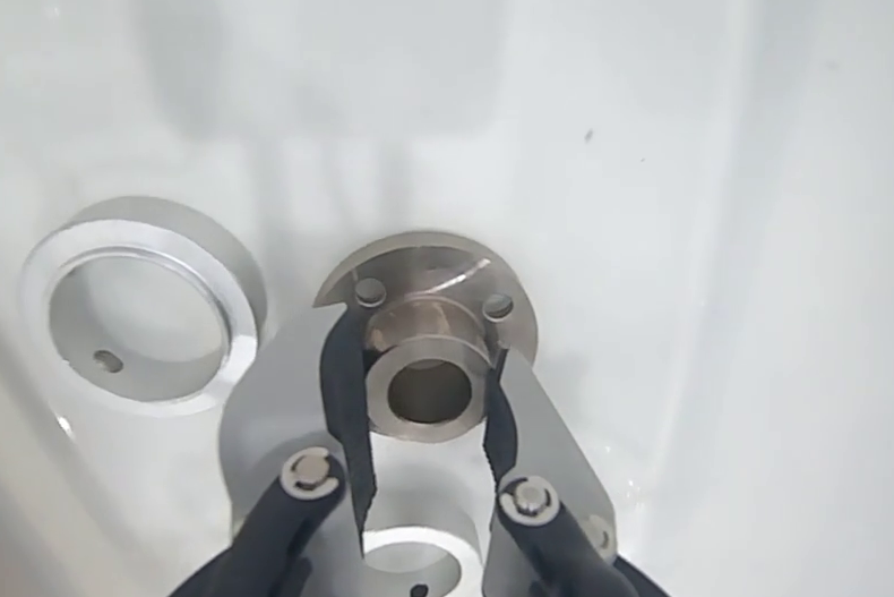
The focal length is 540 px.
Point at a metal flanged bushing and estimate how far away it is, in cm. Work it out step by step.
Pixel: (441, 303)
Opposite edges: (369, 361), (523, 289)
Span in pixels = sqrt((523 - 369)**2 + (361 - 289)**2) = 170 px
Real span ~ 4.0 cm
Depth = focal length * real span / span in pixels = 540 * 4.0 / 170 = 12.7 cm
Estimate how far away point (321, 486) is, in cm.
9.0
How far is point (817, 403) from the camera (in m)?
0.160
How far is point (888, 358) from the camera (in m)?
0.153
